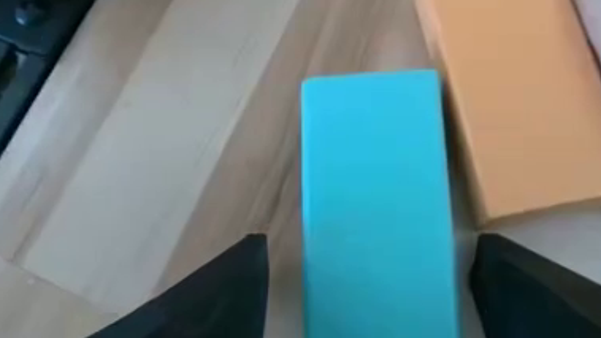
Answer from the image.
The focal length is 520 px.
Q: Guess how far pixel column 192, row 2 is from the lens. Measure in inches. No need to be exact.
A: 5 inches
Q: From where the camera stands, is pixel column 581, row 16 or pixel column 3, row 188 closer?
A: Pixel column 581, row 16
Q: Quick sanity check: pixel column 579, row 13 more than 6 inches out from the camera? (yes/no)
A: No
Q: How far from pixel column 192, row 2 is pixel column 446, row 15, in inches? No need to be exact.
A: 2 inches
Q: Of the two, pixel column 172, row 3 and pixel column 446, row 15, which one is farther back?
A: Pixel column 172, row 3
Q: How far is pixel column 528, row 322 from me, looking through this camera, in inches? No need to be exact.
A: 3 inches
